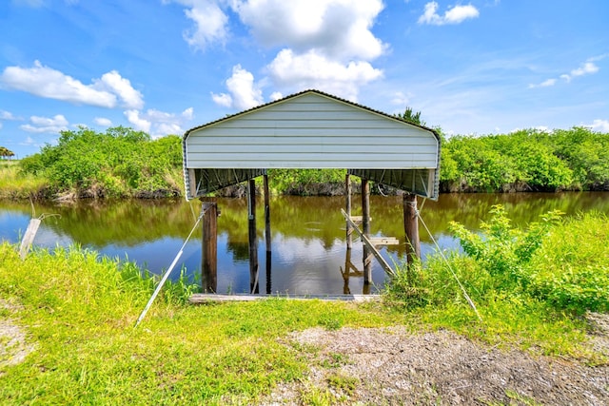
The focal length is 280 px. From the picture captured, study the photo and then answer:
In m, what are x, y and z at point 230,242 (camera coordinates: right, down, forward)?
(-3.93, 2.13, 14.69)

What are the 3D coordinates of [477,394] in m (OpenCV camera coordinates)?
(1.92, 2.13, 3.07)

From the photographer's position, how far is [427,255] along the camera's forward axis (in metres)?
6.75

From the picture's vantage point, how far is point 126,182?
28328mm

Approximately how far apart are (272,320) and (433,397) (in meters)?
2.71

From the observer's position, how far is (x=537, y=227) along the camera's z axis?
542 centimetres

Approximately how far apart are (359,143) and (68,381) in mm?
6056

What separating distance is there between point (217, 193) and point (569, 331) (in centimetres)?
2778

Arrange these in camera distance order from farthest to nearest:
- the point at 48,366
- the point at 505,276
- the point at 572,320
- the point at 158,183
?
the point at 158,183, the point at 505,276, the point at 572,320, the point at 48,366

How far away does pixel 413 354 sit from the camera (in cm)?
376

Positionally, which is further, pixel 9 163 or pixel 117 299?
pixel 9 163

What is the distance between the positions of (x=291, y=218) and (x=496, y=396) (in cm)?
1765

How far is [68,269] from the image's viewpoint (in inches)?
239

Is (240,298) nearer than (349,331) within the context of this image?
No

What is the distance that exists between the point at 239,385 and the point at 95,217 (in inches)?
856

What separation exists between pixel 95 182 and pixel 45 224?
11.6m

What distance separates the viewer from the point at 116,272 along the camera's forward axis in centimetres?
673

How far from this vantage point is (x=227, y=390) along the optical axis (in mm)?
3115

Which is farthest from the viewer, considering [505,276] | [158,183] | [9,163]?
[9,163]

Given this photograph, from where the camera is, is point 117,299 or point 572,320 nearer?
point 572,320

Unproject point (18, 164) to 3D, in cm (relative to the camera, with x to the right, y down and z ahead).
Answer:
(-3360, -447, 3238)

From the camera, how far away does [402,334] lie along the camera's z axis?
432 centimetres

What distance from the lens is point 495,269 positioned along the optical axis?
17.8 ft
